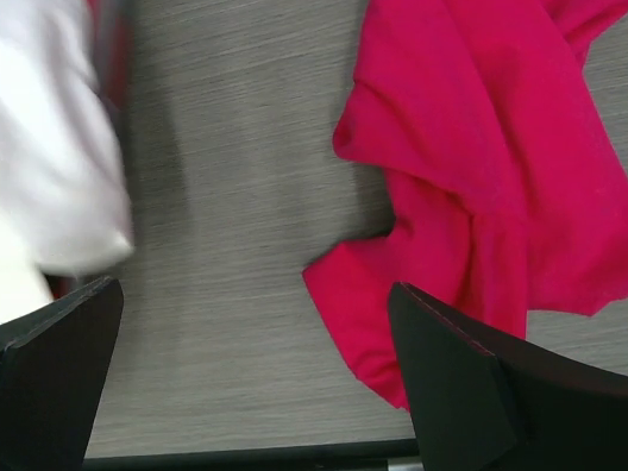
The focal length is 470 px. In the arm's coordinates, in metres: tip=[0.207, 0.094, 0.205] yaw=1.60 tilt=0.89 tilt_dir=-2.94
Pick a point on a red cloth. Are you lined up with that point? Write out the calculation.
Red cloth: pixel (470, 106)
Where the gripper would land if it went straight down: (312, 259)
Error right in the image ≈ 0.100 m
Error up in the image ≈ 0.098 m
Image right, in the arm's axes = (cos(yaw), sin(yaw)) = (cos(1.60), sin(1.60)) = (-0.029, 1.000)
Image up, in the arm's axes = (-sin(yaw), cos(yaw)) = (-1.000, -0.029)
Move = error right × image right + error up × image up = 0.100 × (-0.029, 1.000) + 0.098 × (-1.000, -0.029) = (-0.101, 0.097) m
Target = tip + move = (0.207, 0.094) + (-0.101, 0.097) = (0.106, 0.191) m
Distance to move = √((-0.101)² + 0.097²) = 0.140 m
Lined up (within 0.02 m)? 0.140 ≥ 0.02, so no
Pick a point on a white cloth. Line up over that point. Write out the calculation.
White cloth: pixel (2, 183)
Where the gripper would land if it went straight down: (312, 259)
Error right in the image ≈ -0.137 m
Error up in the image ≈ 0.043 m
Image right, in the arm's axes = (cos(yaw), sin(yaw)) = (cos(1.60), sin(1.60)) = (-0.029, 1.000)
Image up, in the arm's axes = (-sin(yaw), cos(yaw)) = (-1.000, -0.029)
Move = error right × image right + error up × image up = -0.137 × (-0.029, 1.000) + 0.043 × (-1.000, -0.029) = (-0.039, -0.138) m
Target = tip + move = (0.207, 0.094) + (-0.039, -0.138) = (0.168, -0.044) m
Distance to move = √((-0.039)² + (-0.138)²) = 0.143 m
Lined up already (within 0.02 m)? 0.143 ≥ 0.02, so no
